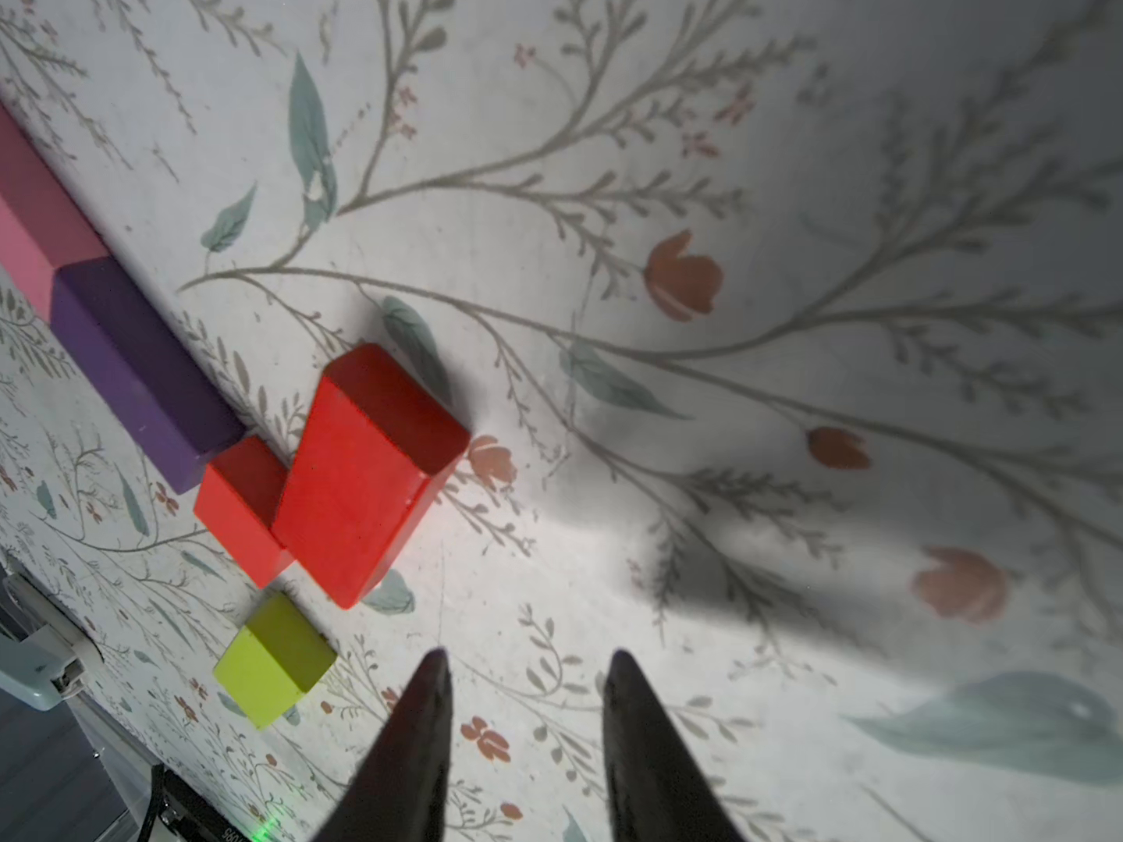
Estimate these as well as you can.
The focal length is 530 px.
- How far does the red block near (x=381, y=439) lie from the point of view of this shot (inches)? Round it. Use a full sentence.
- The red block near (x=381, y=439) appears at a camera distance of 4 in.
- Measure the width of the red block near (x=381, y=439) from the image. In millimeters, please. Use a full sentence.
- Measured across, the red block near (x=381, y=439) comes to 30 mm.
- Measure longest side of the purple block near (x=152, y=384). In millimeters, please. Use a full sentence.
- Judging from the image, the purple block near (x=152, y=384) is about 62 mm long.
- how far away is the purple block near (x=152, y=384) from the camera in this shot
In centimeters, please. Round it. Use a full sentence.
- From the lens, the purple block near (x=152, y=384) is about 14 cm away.
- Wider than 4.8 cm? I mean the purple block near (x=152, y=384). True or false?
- false
